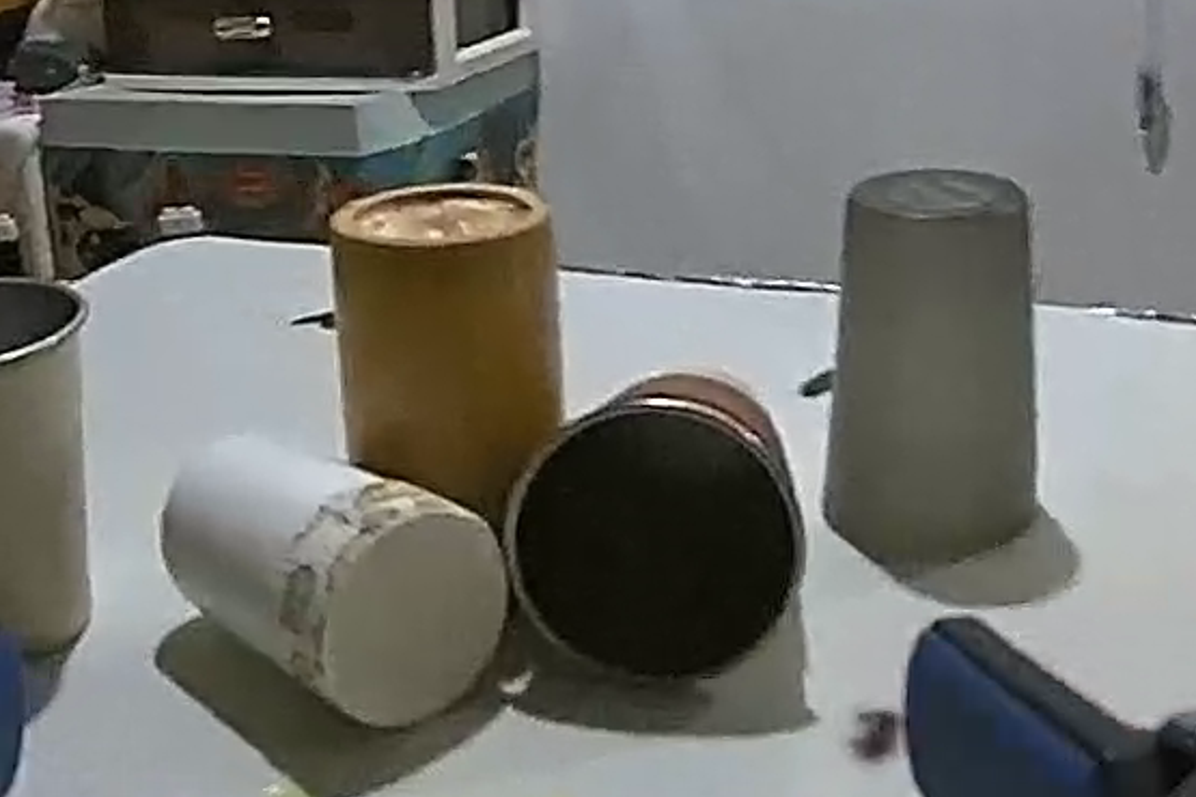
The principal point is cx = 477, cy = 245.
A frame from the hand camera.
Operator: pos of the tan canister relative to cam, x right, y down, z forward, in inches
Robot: [-0.3, 1.3, 18.8]
